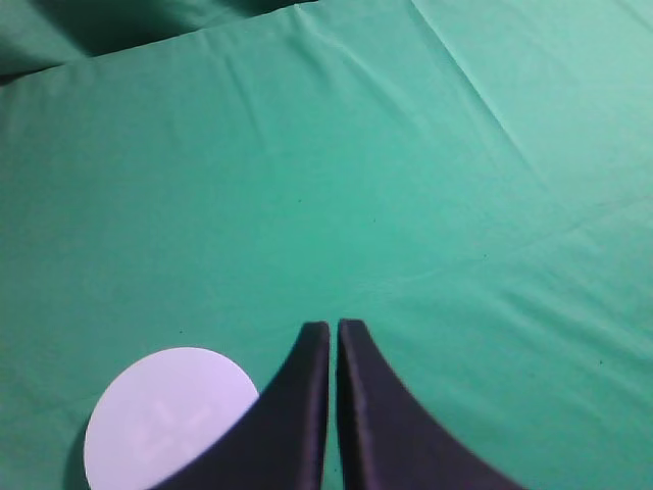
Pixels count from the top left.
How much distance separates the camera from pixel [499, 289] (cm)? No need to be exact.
The z-distance from the camera to pixel [499, 289] is 40 cm.
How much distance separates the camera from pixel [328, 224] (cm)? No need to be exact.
The z-distance from the camera to pixel [328, 224] is 44 cm.
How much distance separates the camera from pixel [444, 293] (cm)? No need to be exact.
The z-distance from the camera to pixel [444, 293] is 40 cm.
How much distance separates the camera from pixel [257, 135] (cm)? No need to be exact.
The z-distance from the camera to pixel [257, 135] is 49 cm.
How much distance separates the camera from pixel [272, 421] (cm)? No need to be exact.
The z-distance from the camera to pixel [272, 421] is 8 cm.
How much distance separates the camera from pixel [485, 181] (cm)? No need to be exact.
The z-distance from the camera to pixel [485, 181] is 46 cm.
